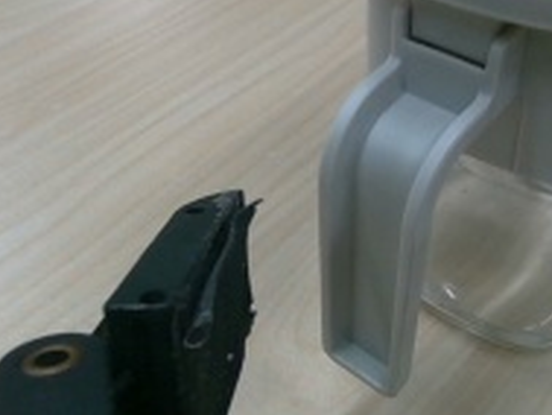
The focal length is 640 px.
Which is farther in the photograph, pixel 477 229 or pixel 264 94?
pixel 264 94

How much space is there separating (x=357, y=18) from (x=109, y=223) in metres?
0.154

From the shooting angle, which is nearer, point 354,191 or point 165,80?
point 354,191

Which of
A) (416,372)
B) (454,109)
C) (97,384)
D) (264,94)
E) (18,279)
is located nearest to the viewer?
(97,384)

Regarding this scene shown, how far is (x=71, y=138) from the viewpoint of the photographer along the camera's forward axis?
259mm

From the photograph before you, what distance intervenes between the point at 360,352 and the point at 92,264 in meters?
0.104

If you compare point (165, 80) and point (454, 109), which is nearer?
point (454, 109)

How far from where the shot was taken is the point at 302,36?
29.3cm

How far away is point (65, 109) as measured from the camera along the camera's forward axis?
0.272 metres

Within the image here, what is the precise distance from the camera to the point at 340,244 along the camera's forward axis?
12.5 centimetres

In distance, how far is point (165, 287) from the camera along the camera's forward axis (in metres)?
0.077

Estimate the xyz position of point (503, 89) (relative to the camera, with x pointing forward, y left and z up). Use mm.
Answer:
(106, -40, 21)

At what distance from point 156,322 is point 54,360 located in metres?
0.012

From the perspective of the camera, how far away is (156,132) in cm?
25.5

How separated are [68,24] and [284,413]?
0.757ft

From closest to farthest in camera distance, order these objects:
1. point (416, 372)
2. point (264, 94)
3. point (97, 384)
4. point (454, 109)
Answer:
1. point (97, 384)
2. point (454, 109)
3. point (416, 372)
4. point (264, 94)

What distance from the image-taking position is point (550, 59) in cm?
10.3

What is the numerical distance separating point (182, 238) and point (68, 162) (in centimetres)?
17.3

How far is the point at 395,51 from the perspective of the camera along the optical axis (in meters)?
0.113

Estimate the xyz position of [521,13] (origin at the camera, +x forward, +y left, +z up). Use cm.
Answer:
(9.4, -3.8, 3.0)

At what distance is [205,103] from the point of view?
266 mm

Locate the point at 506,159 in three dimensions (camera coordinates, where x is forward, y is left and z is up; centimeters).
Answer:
(12.2, -4.6, 1.0)
